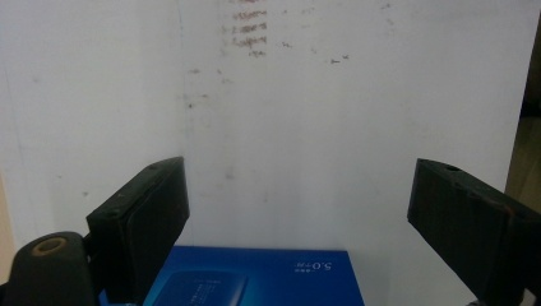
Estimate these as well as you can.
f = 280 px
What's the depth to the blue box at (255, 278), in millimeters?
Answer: 237mm
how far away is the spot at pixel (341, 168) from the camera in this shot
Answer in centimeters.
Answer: 26.1cm
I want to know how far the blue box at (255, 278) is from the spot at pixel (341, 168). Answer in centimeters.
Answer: 12.4cm
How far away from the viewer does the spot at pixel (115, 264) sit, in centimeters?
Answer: 6.5cm
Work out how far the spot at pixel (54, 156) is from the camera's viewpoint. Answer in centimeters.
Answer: 28.4cm
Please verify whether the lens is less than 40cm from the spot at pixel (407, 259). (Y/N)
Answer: Y
